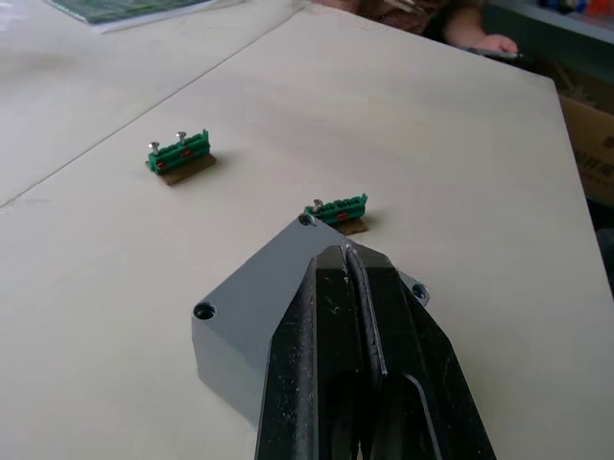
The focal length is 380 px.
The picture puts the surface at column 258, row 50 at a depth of 17 inches.
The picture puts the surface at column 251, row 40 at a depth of 18 inches.
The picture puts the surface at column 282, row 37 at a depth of 19 inches.
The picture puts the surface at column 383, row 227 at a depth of 11 inches.
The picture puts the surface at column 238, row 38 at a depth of 18 inches.
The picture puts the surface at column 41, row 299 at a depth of 8 inches.
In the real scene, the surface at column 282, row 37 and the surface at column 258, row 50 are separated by 2 inches, point to point.
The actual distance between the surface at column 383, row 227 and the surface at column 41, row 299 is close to 8 inches.
